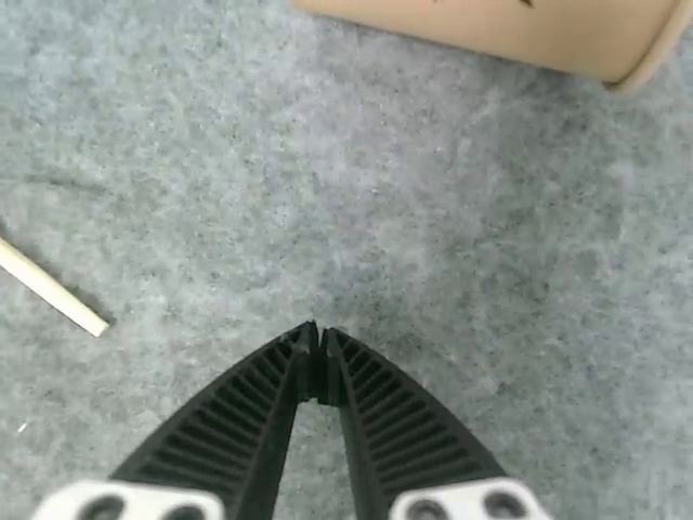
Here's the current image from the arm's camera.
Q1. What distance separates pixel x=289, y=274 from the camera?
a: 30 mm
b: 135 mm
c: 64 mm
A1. b

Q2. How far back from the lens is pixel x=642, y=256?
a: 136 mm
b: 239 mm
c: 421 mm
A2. a

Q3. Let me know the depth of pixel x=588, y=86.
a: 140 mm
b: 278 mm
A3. a

